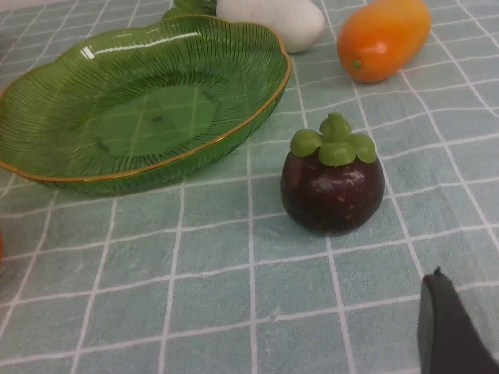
width of the mangosteen?
(A) 13 cm
(B) 28 cm
(C) 6 cm
(D) 3 cm
Answer: C
i need the depth for the mangosteen
(A) 26 cm
(B) 18 cm
Answer: A
